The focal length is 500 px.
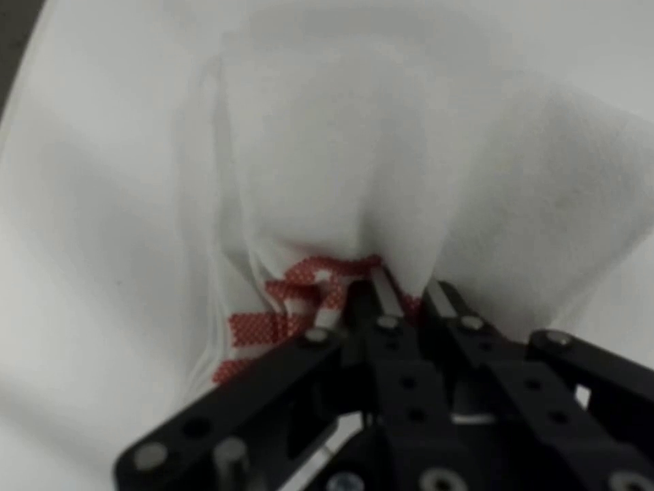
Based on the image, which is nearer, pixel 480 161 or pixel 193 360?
pixel 480 161

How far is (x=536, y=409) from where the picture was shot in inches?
3.67

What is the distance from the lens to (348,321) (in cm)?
15.1

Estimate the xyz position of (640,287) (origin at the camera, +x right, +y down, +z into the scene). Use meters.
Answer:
(0.119, 0.016, 0.196)

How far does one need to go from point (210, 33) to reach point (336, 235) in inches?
2.81

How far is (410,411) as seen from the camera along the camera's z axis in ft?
0.297

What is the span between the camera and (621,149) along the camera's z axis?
14.6 cm

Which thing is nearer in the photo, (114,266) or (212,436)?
(212,436)

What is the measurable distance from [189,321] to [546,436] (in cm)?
12.7

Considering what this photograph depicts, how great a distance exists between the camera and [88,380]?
18.1 cm

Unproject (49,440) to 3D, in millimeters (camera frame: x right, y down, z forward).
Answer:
(-107, 75, 188)

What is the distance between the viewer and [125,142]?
0.156 m

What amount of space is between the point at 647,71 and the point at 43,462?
0.850 feet

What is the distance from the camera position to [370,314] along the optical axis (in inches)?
5.61

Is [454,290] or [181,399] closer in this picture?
[454,290]

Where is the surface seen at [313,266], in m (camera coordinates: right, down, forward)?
(-0.004, 0.007, 0.155)

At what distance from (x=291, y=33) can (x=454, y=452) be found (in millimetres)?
125

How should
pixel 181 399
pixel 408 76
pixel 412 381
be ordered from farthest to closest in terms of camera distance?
pixel 181 399
pixel 408 76
pixel 412 381

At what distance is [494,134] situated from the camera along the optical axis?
0.495 feet

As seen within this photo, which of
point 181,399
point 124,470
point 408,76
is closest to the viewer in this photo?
point 124,470

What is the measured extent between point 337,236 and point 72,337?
10.3cm

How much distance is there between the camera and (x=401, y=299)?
15.5cm

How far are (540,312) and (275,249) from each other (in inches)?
3.32
